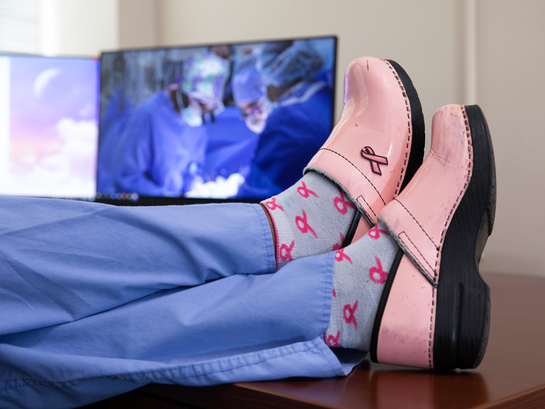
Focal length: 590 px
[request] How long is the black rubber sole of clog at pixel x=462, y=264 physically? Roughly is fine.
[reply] Approximately 233 millimeters
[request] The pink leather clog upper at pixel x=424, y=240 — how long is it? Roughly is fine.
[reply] Approximately 247 millimeters
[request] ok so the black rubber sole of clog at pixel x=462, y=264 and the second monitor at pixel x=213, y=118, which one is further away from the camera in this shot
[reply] The second monitor
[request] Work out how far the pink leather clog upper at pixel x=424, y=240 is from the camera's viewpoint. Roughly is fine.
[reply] Approximately 548 millimeters
